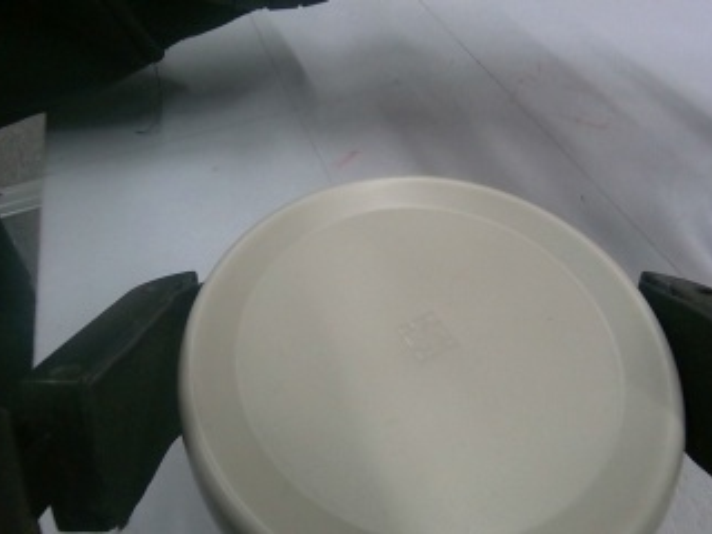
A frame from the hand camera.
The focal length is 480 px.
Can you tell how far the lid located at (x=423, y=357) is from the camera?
3.0 in
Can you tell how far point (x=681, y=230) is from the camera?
6.4 in
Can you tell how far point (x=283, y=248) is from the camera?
3.5 in
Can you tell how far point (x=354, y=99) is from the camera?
8.5 in
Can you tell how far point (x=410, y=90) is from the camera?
8.6 in
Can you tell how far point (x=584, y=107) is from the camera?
8.1 in
